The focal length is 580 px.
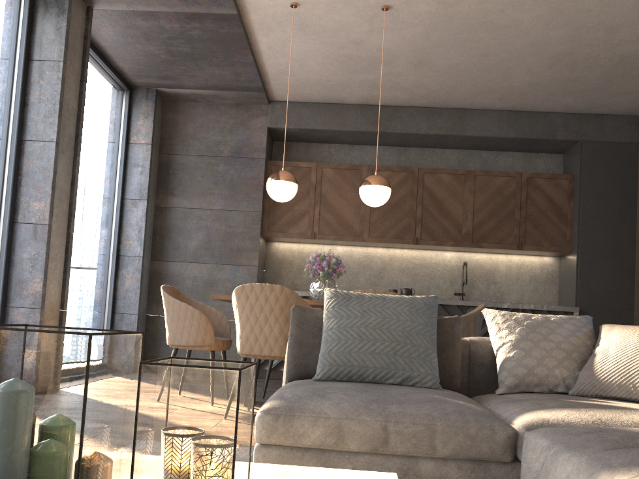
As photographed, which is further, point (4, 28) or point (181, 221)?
point (181, 221)

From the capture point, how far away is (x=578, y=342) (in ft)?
8.15

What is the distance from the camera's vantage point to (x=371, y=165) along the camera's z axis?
6.53 meters

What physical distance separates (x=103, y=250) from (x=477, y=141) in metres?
4.17

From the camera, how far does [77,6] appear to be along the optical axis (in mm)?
4559

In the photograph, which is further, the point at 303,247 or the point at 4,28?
the point at 303,247

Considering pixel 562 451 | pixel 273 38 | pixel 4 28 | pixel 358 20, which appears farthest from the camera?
pixel 273 38

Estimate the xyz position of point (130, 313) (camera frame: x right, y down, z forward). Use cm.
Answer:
(-196, 77, 593)

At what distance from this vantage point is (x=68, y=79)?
175 inches

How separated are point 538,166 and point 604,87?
127 centimetres

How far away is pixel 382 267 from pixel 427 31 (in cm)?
272

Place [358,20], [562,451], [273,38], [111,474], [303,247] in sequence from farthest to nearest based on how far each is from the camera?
[303,247], [273,38], [358,20], [562,451], [111,474]

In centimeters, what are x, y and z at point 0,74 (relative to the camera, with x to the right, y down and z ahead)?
(-218, -112, 404)

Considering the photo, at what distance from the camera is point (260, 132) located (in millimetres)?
6499

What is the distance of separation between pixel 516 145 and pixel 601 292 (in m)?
1.86

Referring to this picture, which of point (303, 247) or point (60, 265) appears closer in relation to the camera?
point (60, 265)

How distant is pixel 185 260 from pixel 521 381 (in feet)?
15.1

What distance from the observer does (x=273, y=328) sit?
11.2 ft

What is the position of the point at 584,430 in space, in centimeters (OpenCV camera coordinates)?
(75, 54, 159)

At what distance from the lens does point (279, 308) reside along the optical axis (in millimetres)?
3422

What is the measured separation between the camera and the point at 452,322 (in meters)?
2.58

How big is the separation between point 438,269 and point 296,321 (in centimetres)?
432

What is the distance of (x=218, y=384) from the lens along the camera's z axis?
2.65 ft
